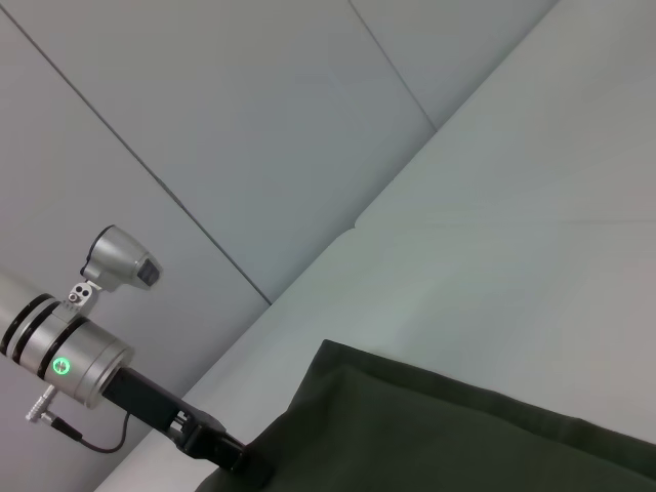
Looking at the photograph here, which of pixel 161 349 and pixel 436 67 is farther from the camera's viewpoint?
pixel 436 67

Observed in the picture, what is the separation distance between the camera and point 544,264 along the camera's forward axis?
0.520m

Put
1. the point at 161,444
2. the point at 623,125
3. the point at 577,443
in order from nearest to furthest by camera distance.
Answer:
the point at 577,443
the point at 623,125
the point at 161,444

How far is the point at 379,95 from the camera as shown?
0.953 m

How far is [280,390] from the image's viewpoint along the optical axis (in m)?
0.656

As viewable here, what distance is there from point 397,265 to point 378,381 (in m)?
0.197

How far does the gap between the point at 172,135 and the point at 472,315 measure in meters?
0.483

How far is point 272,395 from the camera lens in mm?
660

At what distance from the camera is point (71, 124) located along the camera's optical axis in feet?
2.508

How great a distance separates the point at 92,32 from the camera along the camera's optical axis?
77.0 cm

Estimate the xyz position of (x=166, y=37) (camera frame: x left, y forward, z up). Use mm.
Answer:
(216, 808, 273)

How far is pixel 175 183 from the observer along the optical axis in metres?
0.823

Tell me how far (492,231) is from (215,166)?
401mm

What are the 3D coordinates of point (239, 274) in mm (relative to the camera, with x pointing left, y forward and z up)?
(132, 869, -36)

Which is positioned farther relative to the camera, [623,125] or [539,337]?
[623,125]

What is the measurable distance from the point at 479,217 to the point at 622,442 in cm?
34.8

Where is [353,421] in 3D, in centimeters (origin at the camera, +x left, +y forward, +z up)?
(-1.6, 51.2, -14.3)

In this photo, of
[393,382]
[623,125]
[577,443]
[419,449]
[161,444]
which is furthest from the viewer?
[161,444]

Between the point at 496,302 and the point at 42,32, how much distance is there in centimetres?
61.3

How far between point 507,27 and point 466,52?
97 millimetres

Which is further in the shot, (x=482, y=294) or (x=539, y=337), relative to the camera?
(x=482, y=294)

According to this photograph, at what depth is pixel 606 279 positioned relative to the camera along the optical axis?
0.457 m

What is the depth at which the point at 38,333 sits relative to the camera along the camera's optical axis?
456 mm
